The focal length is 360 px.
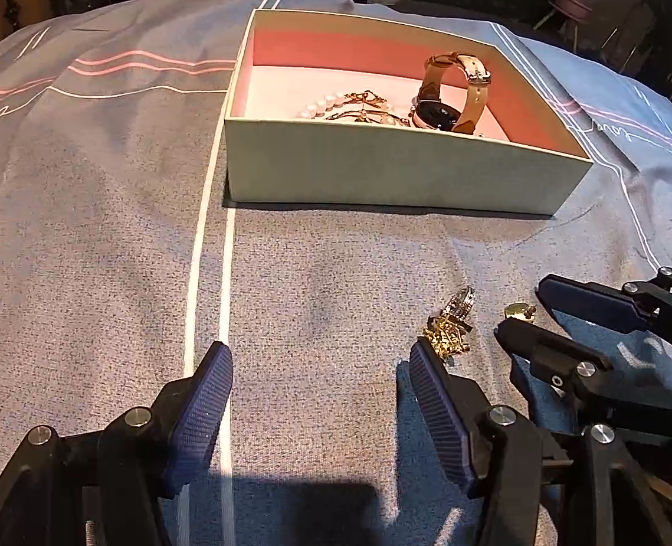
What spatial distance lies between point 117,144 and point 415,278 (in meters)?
0.18

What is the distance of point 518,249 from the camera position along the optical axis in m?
0.18

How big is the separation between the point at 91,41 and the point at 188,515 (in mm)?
382

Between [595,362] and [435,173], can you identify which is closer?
[595,362]

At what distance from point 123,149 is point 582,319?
0.26 m

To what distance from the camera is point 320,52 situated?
0.24 meters

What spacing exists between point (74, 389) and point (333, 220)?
0.13 metres

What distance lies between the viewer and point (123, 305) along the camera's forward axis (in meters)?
0.12

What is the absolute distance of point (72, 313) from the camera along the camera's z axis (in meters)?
0.12

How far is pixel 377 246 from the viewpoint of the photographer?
16.3 centimetres

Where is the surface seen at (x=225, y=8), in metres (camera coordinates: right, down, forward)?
(-0.100, -0.241, 0.257)

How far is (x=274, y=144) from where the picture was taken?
14.0 cm

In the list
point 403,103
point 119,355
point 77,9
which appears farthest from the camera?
point 77,9

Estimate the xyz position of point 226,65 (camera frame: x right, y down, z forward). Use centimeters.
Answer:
(-8.2, -15.6, 23.2)

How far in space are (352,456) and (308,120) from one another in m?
0.12

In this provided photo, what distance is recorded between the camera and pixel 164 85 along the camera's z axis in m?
0.21

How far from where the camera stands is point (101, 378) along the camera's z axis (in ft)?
0.35

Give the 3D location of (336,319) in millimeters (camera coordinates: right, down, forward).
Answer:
(0, 18, 140)

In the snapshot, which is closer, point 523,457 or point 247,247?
point 523,457

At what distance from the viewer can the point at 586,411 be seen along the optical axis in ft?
0.31

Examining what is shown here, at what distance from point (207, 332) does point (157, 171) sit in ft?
0.31

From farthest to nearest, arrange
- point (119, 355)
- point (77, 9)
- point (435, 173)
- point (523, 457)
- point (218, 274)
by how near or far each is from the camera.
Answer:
point (77, 9)
point (435, 173)
point (218, 274)
point (119, 355)
point (523, 457)

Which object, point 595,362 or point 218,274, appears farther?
point 218,274
